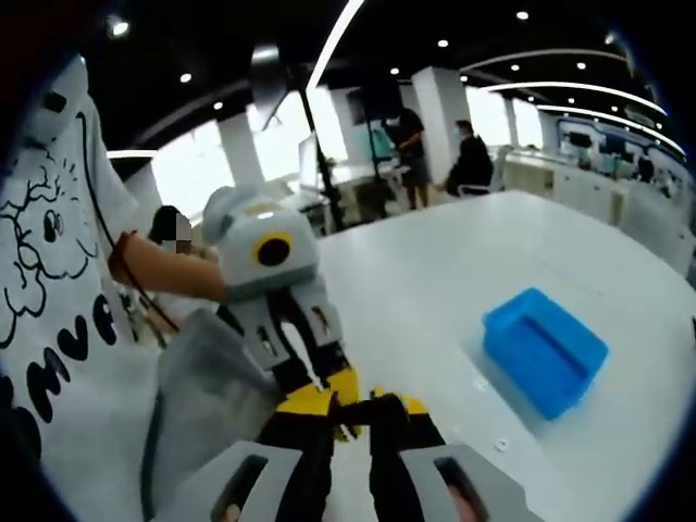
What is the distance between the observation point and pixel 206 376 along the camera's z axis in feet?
0.694

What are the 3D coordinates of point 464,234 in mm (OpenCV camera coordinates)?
(319, -119, 586)

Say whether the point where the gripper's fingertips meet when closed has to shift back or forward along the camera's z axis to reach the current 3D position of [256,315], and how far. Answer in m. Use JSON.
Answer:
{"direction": "forward", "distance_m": 0.037}

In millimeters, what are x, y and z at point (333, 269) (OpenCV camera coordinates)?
(-45, -19, 573)

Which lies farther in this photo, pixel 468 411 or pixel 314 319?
pixel 468 411

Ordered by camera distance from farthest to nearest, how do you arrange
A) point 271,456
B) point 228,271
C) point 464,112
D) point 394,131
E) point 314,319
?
point 464,112
point 394,131
point 314,319
point 228,271
point 271,456

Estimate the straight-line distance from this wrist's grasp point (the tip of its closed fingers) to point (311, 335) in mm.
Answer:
63

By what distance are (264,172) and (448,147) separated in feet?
9.952

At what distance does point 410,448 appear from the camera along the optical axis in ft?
0.183

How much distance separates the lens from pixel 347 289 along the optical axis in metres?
0.483

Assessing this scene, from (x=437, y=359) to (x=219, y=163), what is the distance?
4.185m

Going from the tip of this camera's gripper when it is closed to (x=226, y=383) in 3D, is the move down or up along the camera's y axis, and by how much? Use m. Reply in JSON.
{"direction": "down", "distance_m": 0.067}

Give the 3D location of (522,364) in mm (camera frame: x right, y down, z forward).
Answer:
(203, 104, 203)

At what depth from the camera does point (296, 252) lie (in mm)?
158

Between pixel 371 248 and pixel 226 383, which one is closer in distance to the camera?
pixel 226 383

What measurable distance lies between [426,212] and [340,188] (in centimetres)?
133.8

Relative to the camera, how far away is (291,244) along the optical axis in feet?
0.502

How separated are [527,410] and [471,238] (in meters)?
0.477

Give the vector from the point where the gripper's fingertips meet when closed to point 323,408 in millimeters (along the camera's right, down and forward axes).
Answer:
(-15, -10, -46)

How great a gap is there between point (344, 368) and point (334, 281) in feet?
1.150

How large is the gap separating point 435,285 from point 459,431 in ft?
0.936

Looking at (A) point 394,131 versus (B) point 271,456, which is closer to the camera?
(B) point 271,456

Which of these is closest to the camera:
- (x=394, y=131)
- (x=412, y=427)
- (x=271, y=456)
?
(x=271, y=456)

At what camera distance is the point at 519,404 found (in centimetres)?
19.3

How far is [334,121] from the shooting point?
3338 millimetres

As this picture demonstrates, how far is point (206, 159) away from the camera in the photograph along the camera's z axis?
297.1 cm

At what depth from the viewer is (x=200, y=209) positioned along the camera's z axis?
3.315 meters
